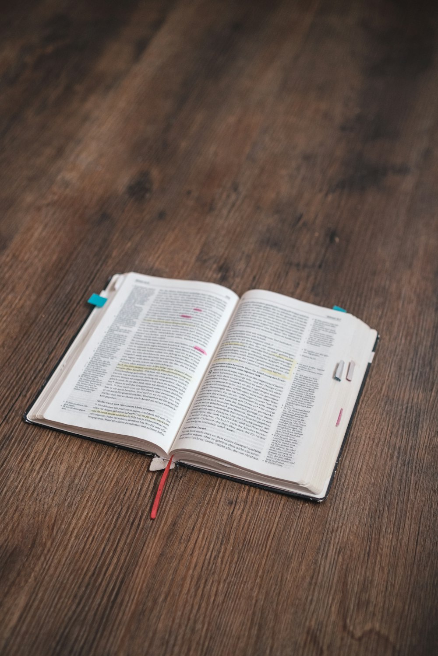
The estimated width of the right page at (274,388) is 4.9 inches.
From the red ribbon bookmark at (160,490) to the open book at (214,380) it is 4.1 inches.
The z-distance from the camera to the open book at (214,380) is 27.4 inches.
